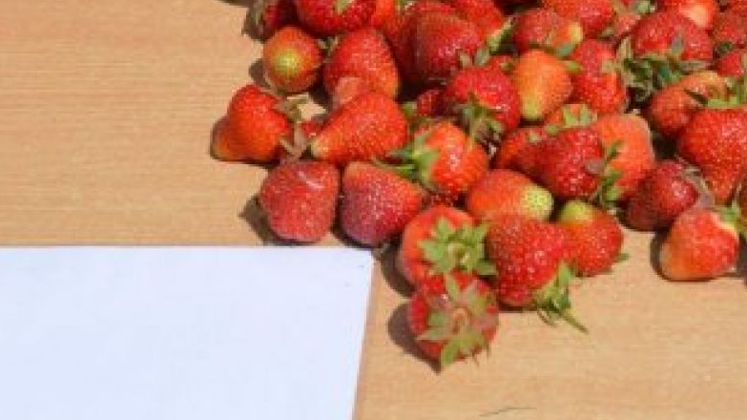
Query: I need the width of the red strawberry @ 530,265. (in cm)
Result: 3.7cm
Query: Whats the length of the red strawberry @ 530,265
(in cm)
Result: 6.0cm
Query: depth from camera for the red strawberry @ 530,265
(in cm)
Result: 106.1cm
